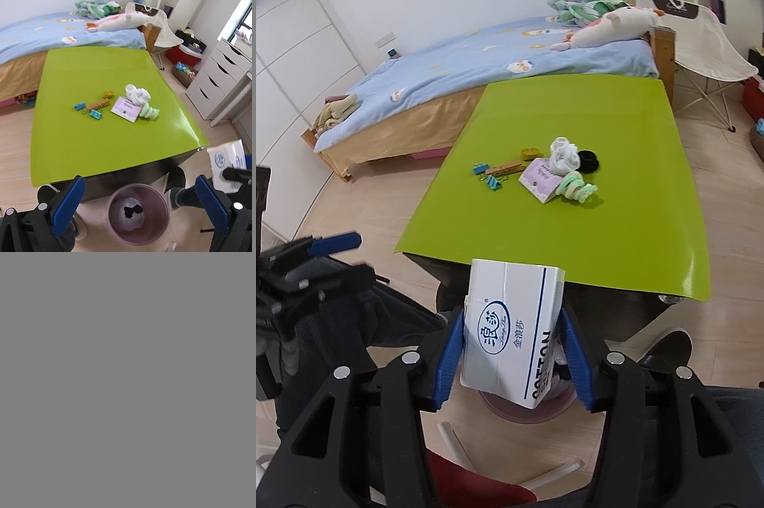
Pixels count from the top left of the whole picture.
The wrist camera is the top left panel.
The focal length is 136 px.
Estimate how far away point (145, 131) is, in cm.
32.7
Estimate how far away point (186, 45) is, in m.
1.37
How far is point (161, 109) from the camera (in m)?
0.39
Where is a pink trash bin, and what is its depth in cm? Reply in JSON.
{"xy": [137, 214], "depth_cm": 53.6}
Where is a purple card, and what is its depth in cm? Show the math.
Pixel: (125, 109)
Edge pixels: (114, 103), (138, 115)
Apparent span = √((138 − 114)² + (115 − 103)²) = 27 px
Physical span ≈ 6.6 cm
Distance = focal length × physical span / apparent span = 136 × 6.6 / 27 = 33.2 cm
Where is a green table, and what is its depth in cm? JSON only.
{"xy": [103, 145], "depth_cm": 27.3}
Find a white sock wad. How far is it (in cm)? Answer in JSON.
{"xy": [137, 94], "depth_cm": 32.4}
